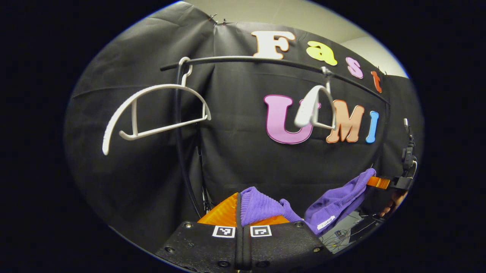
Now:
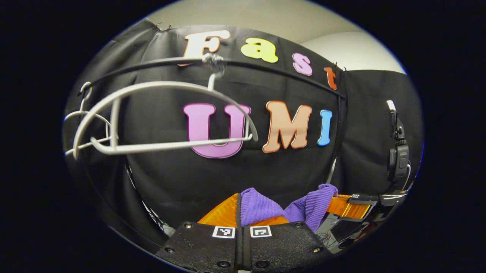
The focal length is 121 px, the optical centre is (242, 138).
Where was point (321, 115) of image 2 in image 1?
[371, 116]
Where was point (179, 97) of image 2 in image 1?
[259, 88]
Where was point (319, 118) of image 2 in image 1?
[369, 118]
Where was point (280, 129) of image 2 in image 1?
[341, 124]
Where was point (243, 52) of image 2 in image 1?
[308, 53]
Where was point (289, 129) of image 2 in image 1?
[347, 124]
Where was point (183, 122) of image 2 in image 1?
[262, 110]
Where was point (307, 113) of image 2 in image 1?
[361, 112]
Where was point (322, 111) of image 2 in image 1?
[371, 112]
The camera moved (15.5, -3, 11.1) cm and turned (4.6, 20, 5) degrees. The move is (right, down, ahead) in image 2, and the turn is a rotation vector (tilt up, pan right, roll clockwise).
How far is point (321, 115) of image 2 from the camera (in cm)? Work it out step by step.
Match in image 1: (371, 116)
Lens distortion: too large to triangulate
Depth by eye ~ 64.2 cm
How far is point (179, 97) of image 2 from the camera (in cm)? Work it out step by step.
Match in image 1: (259, 88)
Lens distortion: too large to triangulate
Depth by eye ~ 48.3 cm
